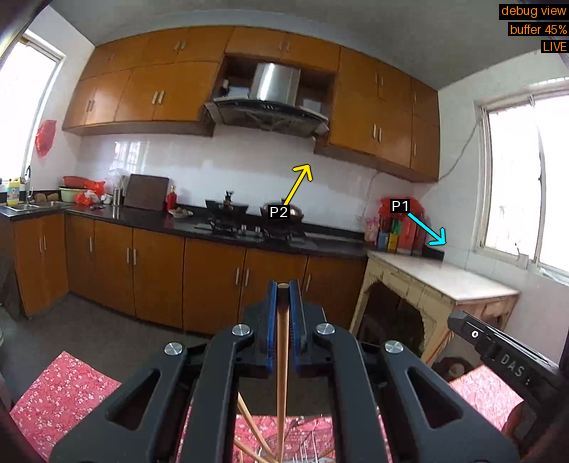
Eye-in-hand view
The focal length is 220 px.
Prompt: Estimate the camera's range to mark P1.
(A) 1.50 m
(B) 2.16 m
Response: (A)

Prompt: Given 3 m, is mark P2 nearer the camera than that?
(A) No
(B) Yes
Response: (B)

